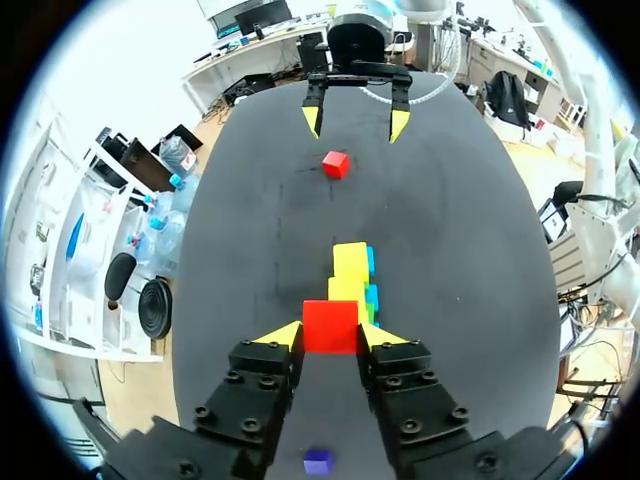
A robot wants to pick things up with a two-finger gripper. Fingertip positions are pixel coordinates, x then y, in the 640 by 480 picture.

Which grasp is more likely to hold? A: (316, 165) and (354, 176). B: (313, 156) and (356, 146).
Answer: A

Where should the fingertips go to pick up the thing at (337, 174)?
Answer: [[314, 174], [359, 162]]

